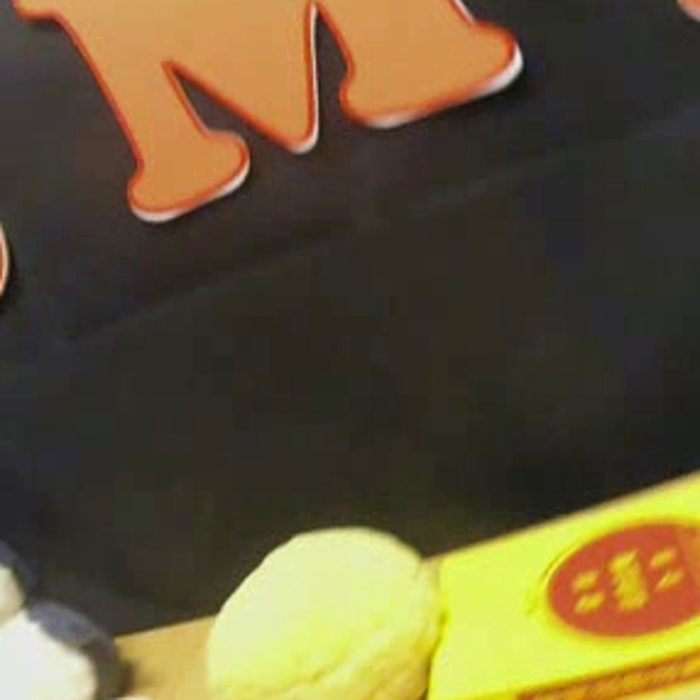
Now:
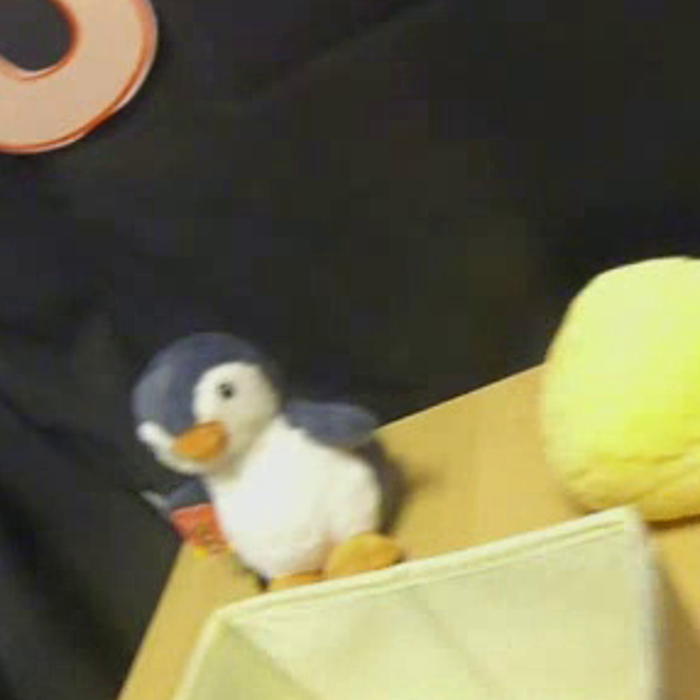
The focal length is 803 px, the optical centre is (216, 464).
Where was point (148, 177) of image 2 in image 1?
out of view
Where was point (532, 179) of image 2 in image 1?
[287, 440]
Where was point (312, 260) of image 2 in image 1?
[103, 480]
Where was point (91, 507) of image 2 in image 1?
out of view
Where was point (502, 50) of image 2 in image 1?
[279, 330]
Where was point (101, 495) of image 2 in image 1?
out of view
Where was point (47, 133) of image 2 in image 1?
out of view
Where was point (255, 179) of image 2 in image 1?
[68, 406]
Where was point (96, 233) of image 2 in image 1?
out of view
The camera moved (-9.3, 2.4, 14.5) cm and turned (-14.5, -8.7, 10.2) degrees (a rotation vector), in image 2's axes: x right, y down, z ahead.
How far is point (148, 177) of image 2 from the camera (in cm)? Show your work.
Match in image 1: out of view, so can't triangulate
Estimated depth ~ 69.0 cm
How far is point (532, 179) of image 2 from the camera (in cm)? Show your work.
Match in image 1: (287, 440)
Lens distortion: too large to triangulate
Estimated depth ~ 56.6 cm
